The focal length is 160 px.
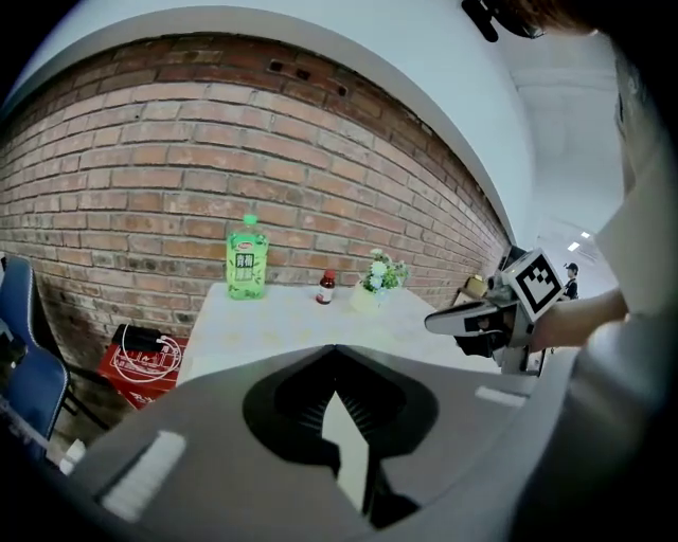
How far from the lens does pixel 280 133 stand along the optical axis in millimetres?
315

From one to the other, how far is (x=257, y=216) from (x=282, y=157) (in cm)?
16.5

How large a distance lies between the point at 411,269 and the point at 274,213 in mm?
639

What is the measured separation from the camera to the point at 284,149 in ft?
1.104

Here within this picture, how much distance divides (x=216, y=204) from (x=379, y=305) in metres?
0.514

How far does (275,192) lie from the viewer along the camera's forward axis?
37.3 cm

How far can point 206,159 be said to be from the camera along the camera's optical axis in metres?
0.268

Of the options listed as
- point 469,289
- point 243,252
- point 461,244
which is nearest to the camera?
point 243,252

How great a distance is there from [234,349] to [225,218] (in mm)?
308

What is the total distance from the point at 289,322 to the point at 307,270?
196 mm

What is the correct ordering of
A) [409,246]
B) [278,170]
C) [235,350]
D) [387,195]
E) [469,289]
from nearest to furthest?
[235,350] < [278,170] < [387,195] < [409,246] < [469,289]

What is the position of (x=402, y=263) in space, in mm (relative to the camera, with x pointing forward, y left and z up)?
(490, -211, 19)

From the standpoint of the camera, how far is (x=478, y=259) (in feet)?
3.697

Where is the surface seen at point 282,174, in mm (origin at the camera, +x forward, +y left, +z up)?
(361, 137, 243)

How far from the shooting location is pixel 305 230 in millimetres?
447

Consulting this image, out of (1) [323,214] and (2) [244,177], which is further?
(1) [323,214]

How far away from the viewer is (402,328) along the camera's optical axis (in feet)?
1.391

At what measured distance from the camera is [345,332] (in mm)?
360

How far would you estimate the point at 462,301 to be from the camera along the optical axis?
43.20 inches

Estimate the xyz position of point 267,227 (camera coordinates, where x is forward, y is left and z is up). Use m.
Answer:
(0.399, 0.183, 0.112)

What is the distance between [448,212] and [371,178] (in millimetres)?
517

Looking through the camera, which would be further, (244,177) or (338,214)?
(338,214)

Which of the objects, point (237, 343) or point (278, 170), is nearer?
point (237, 343)
